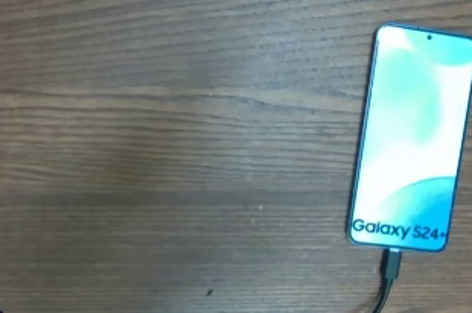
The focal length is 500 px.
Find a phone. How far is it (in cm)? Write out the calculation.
Location: (425, 60)
Edge pixels: (397, 246), (428, 31)
Span in pixels = √((428 - 397)² + (246 - 31)²) = 217 px
Actual span ≈ 15.6 cm
Depth = focal length · actual span / span in pixels = 500 · 15.6 / 217 = 35.9 cm
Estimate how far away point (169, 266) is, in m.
0.355
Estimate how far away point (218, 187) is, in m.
0.353
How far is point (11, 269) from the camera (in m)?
0.346
